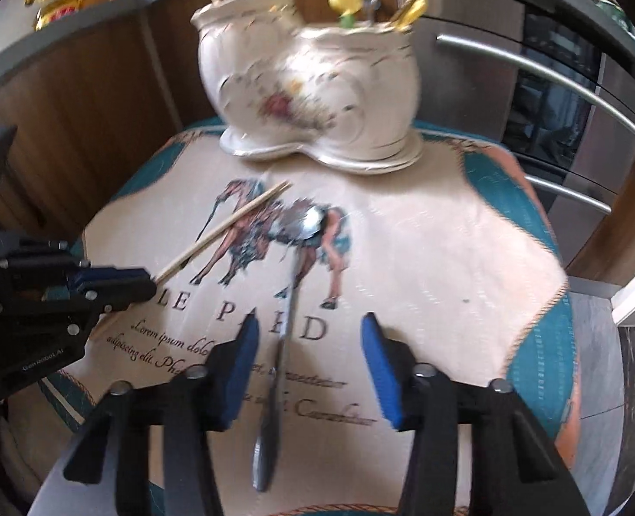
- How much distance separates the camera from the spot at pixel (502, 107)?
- Somewhere near 12.5 inches.
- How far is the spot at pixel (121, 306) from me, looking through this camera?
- The camera is 5.3 inches from the spot at pixel (121, 306).
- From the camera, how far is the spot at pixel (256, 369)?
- The camera is 4.8 inches from the spot at pixel (256, 369).
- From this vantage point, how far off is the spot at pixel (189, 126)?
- 12.1 inches.
